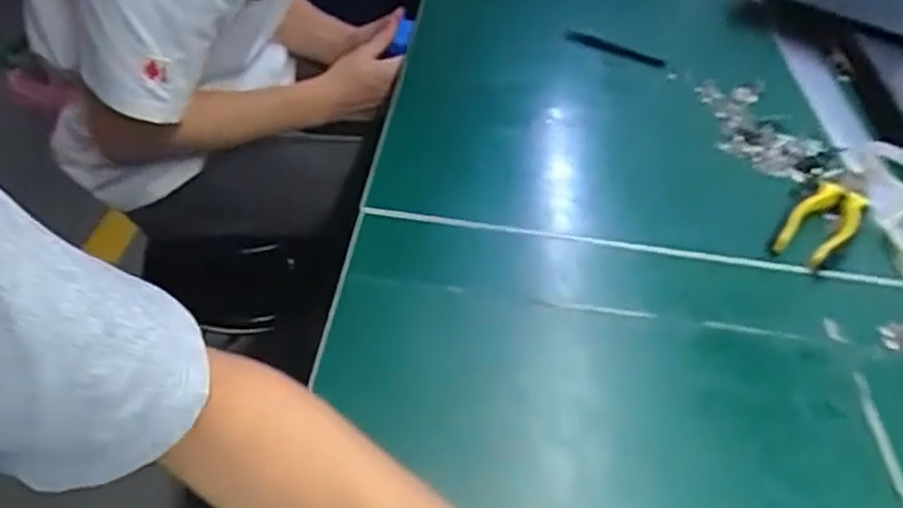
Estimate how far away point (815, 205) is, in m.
0.595
